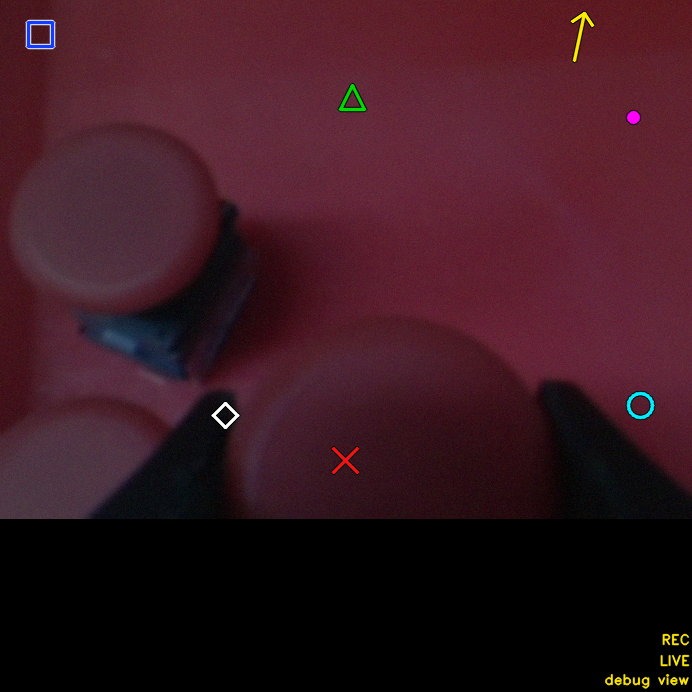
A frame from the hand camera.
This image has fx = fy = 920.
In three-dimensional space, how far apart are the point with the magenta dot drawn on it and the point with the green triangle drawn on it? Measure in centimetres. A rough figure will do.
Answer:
8 centimeters
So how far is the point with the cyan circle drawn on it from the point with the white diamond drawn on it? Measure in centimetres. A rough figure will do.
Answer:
16 centimeters
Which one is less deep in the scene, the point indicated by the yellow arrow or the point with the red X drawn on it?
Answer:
the point with the red X drawn on it
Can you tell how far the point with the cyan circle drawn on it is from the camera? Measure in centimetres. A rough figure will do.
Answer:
24 centimeters
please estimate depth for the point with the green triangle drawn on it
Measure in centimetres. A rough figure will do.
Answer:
27 centimeters
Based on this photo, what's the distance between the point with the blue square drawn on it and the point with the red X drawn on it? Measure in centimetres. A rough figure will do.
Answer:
22 centimeters
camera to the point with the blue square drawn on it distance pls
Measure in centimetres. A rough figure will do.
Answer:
27 centimeters
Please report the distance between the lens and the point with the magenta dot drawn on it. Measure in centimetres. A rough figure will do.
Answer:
27 centimeters
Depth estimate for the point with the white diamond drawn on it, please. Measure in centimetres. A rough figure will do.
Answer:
11 centimeters
